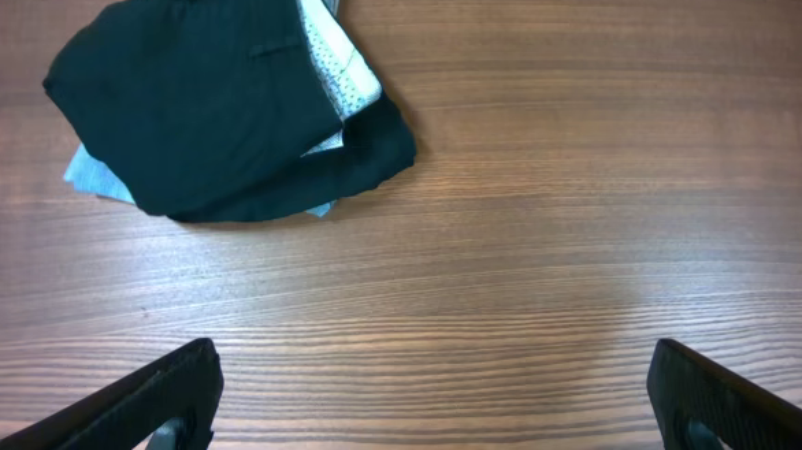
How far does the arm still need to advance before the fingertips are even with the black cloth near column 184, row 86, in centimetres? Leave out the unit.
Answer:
29.5
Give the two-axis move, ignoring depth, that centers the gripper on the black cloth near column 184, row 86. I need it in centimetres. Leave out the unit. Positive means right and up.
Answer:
[-20.9, 0.0]
